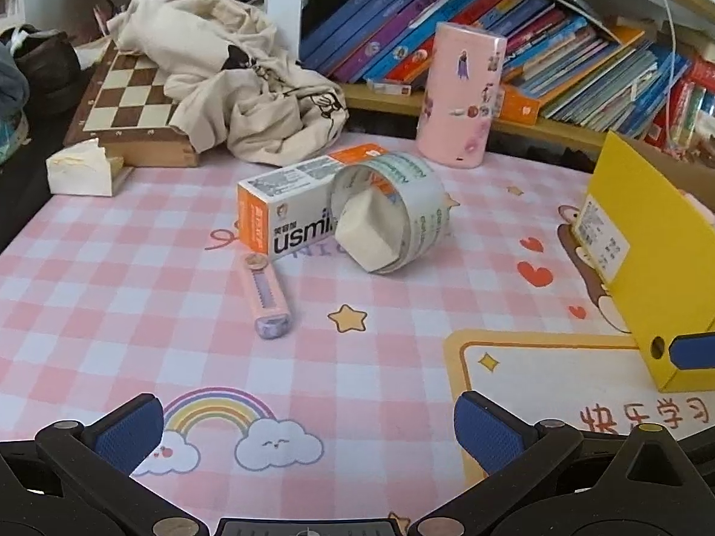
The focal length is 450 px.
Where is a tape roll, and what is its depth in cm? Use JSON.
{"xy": [407, 179], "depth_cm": 29.7}
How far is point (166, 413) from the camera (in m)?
0.238
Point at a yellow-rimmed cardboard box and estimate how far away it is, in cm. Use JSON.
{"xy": [677, 277], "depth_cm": 25.3}
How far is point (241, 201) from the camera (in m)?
0.336
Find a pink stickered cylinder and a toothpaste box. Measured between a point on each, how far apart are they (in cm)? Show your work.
Pink stickered cylinder: at (468, 57), depth ≈ 42.0 cm
Toothpaste box: at (283, 207), depth ≈ 32.2 cm
Gap across the image ≈ 26.8 cm
Depth gap = 42.0 - 32.2 = 9.8 cm
Total distance = √(gap across the image² + depth gap²) = √(26.8² + 9.8²) = 28.5 cm
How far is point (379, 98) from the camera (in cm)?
56.0
